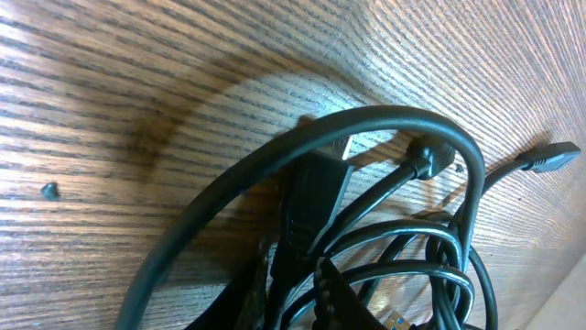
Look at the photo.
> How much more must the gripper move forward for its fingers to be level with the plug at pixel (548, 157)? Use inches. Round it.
4
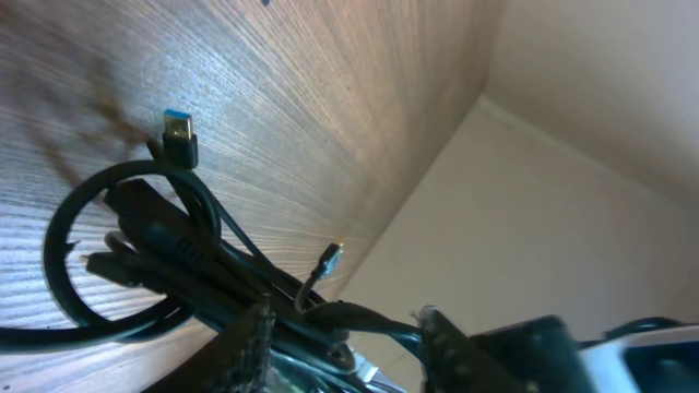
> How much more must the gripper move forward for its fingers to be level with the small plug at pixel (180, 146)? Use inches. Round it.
4
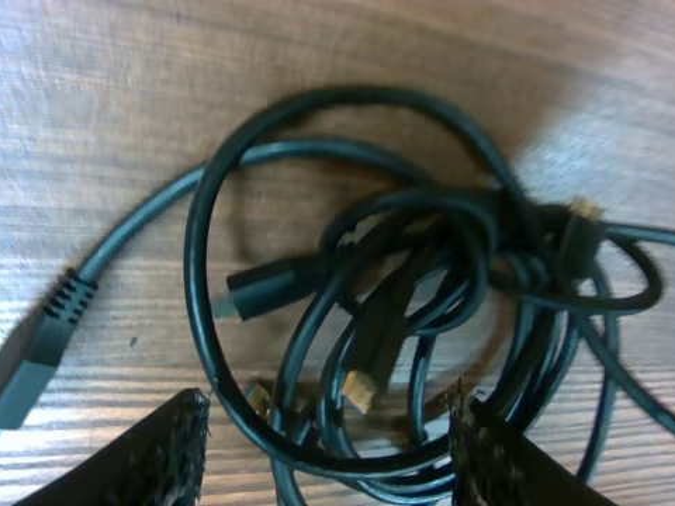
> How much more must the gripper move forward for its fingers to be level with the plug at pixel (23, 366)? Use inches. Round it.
1
